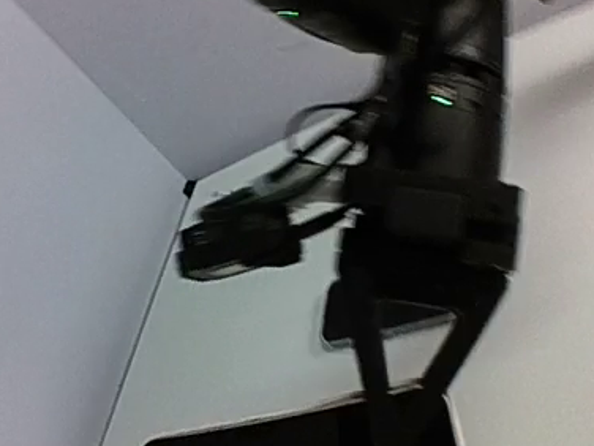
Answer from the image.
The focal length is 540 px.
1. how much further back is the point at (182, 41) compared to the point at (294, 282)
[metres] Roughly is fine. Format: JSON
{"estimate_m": 0.18}
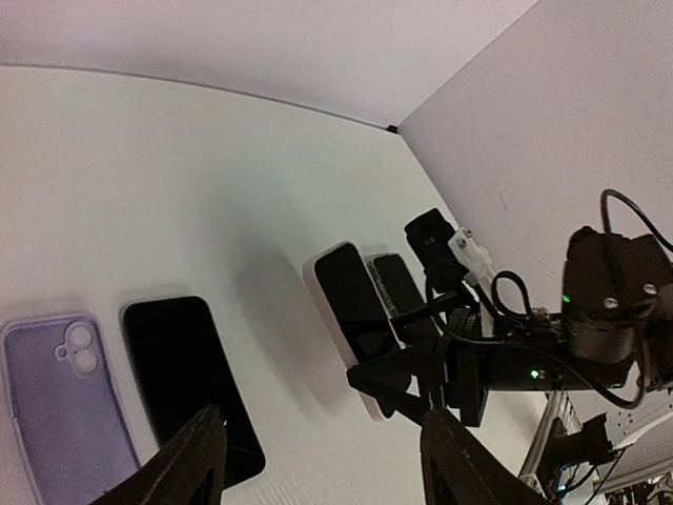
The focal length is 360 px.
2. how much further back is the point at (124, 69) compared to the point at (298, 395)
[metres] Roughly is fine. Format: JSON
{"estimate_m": 0.08}
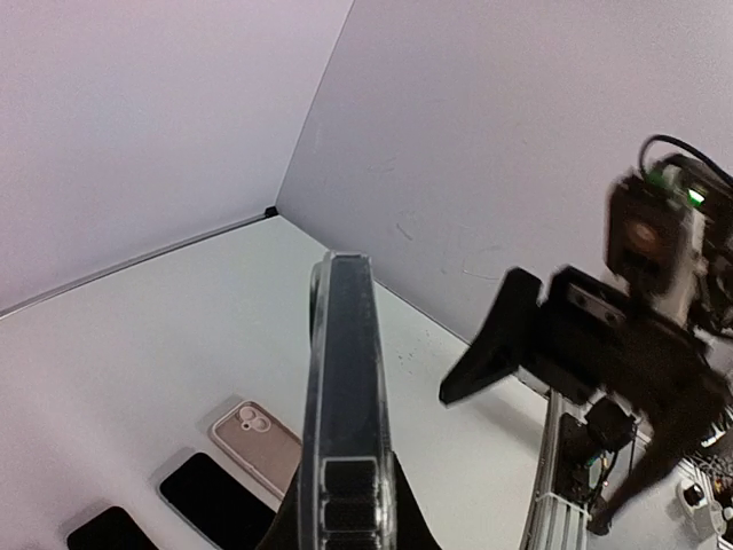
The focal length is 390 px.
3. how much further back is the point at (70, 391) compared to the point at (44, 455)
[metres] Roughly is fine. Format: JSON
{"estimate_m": 0.07}
